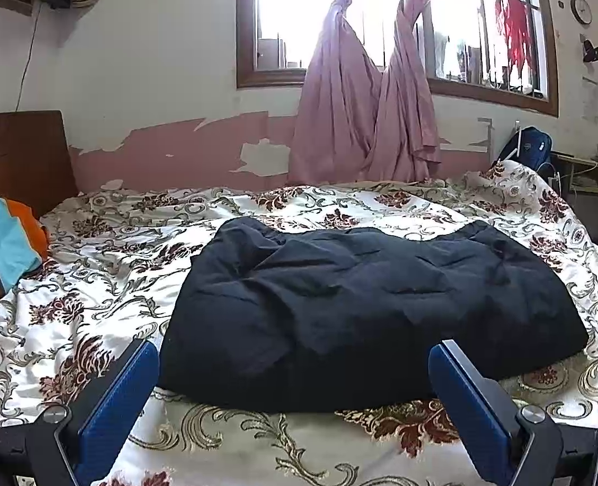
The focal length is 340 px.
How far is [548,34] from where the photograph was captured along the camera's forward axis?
1.300 metres

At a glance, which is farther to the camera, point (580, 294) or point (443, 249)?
point (580, 294)

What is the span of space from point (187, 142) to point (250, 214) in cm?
65.1

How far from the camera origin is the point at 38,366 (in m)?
0.407

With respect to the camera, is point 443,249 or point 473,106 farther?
point 473,106

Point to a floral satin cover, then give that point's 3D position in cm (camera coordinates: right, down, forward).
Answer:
(243, 470), at (-5.1, 21.2, 26.2)

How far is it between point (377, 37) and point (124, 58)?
123.6cm

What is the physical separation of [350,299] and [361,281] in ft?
0.108

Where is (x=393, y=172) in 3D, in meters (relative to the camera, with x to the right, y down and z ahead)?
(0.430, -0.320, 1.485)

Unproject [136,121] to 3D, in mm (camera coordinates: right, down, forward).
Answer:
(-791, -597, 1447)

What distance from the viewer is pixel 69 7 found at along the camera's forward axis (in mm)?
1117

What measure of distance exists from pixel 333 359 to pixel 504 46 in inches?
77.25

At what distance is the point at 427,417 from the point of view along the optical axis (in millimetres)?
305

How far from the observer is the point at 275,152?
1535 millimetres

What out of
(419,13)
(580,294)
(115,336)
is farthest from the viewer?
(419,13)

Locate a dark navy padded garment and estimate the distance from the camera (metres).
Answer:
(366, 305), 0.351 metres

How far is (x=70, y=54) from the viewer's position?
1271mm

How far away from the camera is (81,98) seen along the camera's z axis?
136.6 centimetres

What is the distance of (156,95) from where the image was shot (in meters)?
1.415
